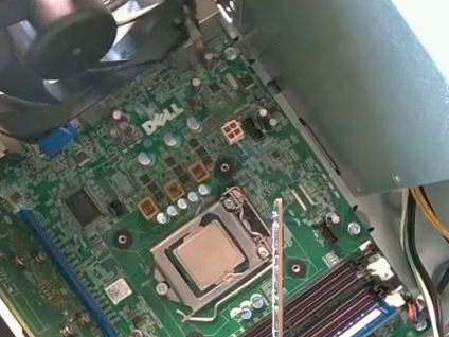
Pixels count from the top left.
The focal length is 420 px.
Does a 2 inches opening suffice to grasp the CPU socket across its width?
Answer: nope
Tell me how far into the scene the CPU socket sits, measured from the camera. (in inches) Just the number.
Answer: 9.8
